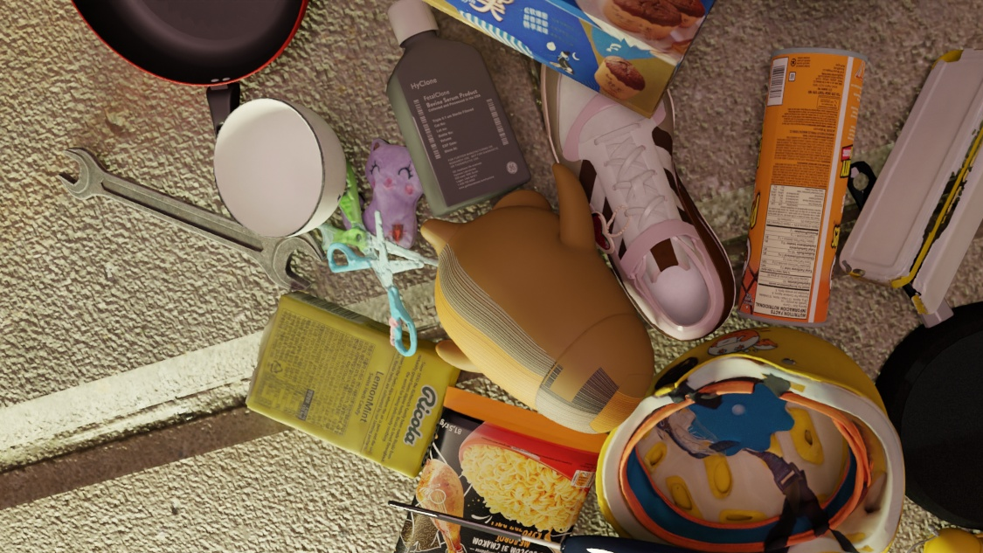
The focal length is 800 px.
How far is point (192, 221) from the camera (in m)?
0.729
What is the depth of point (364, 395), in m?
0.722
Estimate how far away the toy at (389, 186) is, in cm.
71.7
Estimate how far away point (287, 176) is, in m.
0.646
